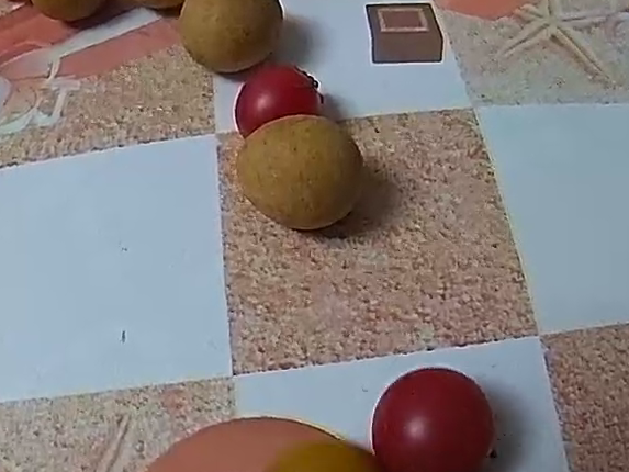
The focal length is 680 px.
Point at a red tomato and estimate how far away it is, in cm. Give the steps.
Pixel: (435, 414)
Edge pixels: (371, 429), (494, 429)
Span in pixels = 494 - 371 = 123 px
Physical span ≈ 2.2 cm
Depth = focal length · physical span / span in pixels = 680 · 2.2 / 123 = 12.2 cm
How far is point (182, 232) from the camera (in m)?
0.15
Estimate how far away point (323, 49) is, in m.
0.17
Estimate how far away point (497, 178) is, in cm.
15.6
